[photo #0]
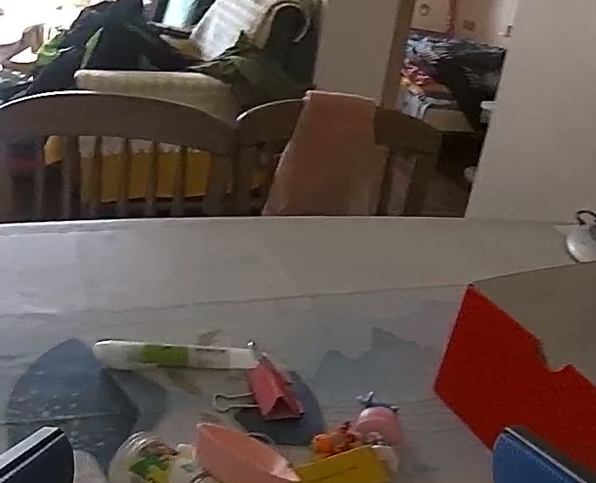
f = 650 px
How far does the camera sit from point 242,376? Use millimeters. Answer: About 532 mm from the camera.
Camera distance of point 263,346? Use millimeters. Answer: Estimated at 575 mm.
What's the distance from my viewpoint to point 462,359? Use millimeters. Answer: Depth: 527 mm.
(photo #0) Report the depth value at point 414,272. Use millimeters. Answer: Depth: 751 mm.
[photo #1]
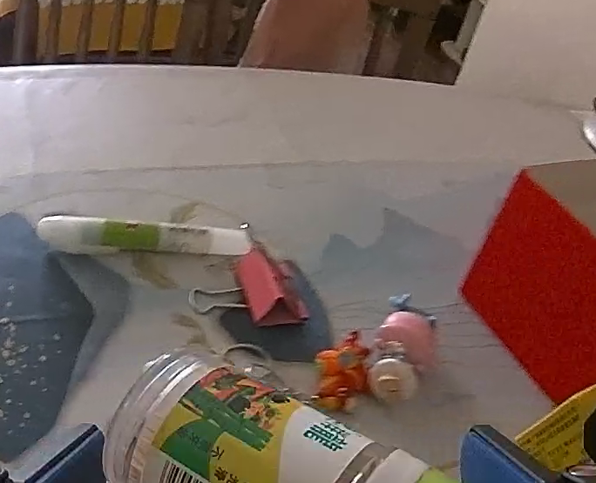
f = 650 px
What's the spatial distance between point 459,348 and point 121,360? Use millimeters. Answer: Just about 211 mm.
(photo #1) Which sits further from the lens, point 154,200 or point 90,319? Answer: Point 154,200, by depth.
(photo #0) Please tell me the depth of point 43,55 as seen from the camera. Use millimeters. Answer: I'd say 2322 mm.
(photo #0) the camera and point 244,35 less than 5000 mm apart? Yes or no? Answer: Yes
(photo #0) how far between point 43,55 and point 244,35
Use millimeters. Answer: Estimated: 812 mm.
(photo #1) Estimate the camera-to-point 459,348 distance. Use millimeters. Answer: Depth: 411 mm.
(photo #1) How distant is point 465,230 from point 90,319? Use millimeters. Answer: They're about 308 mm apart.
